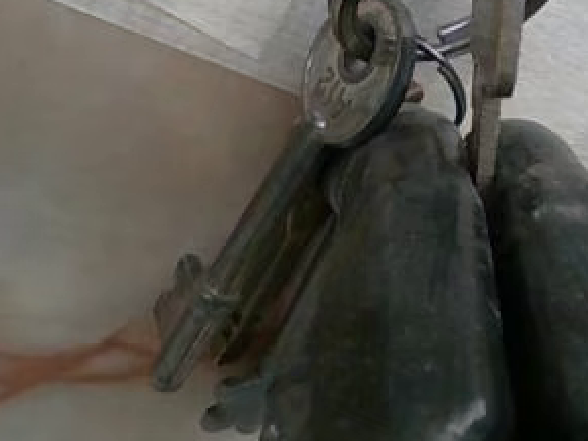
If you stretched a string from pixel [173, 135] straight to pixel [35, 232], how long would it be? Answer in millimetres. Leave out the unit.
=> 26
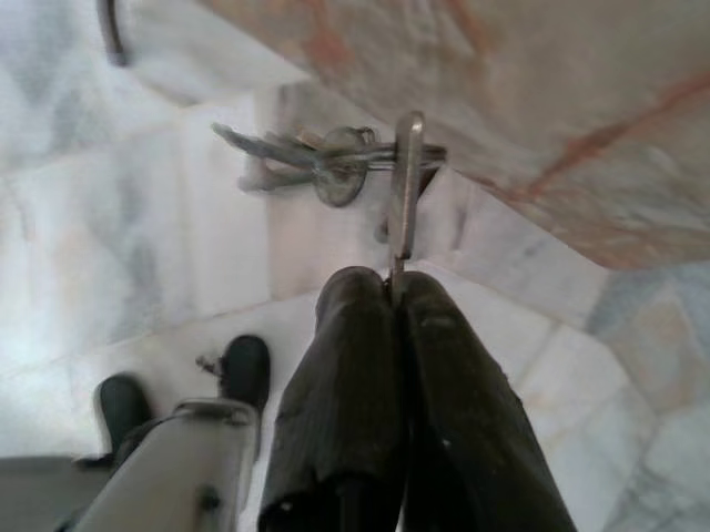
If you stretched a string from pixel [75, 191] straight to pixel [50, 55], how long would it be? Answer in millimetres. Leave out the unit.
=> 202
